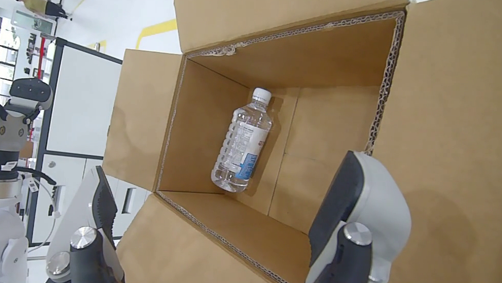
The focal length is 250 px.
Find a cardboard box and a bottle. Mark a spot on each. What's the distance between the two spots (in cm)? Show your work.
Cardboard box: pixel (290, 1), depth ≈ 22.4 cm
Bottle: pixel (249, 128), depth ≈ 41.7 cm
Gap across the image ≈ 10.9 cm
Depth gap = 41.7 − 22.4 = 19.3 cm
Distance = √(gap across the image² + depth gap²) = √(10.9² + 19.3²) = 22.2 cm
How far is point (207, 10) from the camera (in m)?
0.321
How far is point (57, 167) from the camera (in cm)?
81.7
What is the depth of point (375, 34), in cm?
19.9
